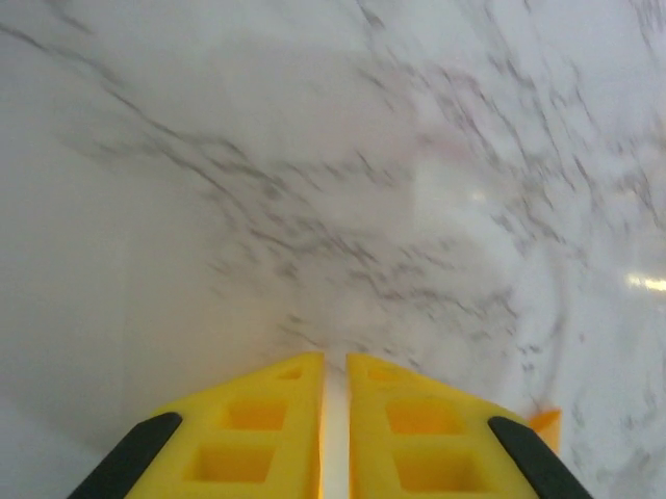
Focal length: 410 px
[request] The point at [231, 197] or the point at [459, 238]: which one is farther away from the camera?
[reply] the point at [459, 238]
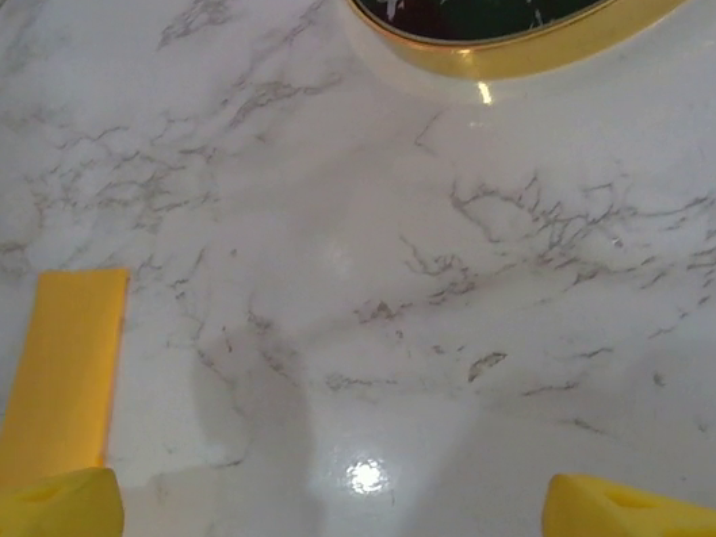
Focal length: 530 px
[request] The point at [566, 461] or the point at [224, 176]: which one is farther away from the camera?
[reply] the point at [224, 176]
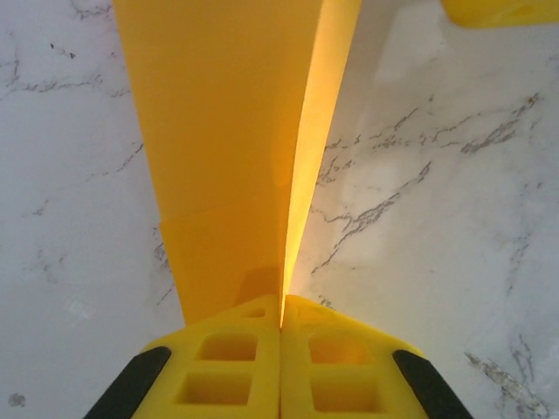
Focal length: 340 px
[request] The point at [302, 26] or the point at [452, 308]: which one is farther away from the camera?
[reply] the point at [302, 26]
